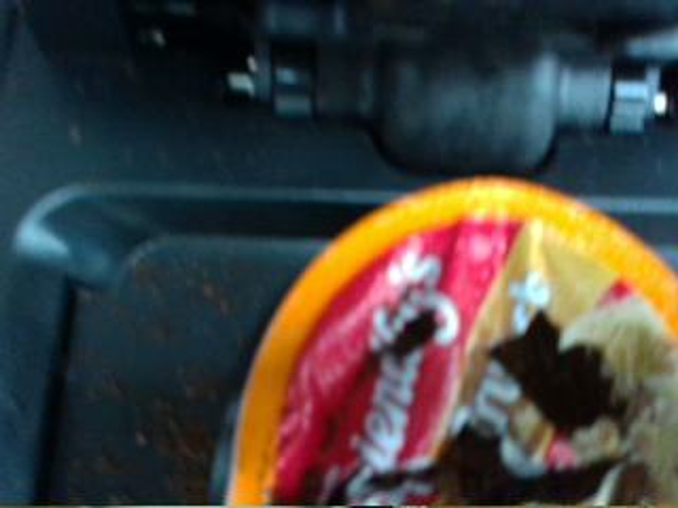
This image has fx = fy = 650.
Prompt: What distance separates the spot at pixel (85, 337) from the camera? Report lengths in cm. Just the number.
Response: 7.6

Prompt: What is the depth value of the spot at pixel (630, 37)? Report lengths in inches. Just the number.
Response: 3.0

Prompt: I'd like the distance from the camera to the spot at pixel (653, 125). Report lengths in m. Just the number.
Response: 0.085

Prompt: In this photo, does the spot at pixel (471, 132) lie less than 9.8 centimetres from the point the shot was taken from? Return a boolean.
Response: true

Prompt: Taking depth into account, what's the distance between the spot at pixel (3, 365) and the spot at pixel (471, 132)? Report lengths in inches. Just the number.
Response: 2.3

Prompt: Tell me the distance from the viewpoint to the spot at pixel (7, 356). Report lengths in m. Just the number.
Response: 0.068

